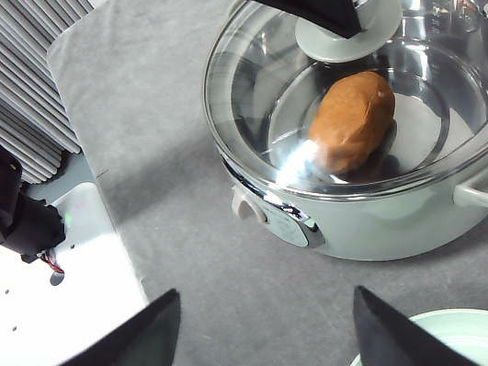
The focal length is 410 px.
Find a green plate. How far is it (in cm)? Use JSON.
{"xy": [478, 351], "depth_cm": 31.2}
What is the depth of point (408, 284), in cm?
35.4
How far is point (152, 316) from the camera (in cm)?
10.4
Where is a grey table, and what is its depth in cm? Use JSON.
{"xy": [203, 287], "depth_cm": 41.3}
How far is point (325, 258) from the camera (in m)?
0.387
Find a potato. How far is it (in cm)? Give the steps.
Pixel: (354, 120)
Endpoints: (326, 171), (377, 74)
Size in the image = √((377 − 326)² + (171 − 74)²) = 110 px
Physical size ≈ 8.9 cm
Distance = focal length × physical size / size in the image = 410 × 8.9 / 110 = 33.2 cm
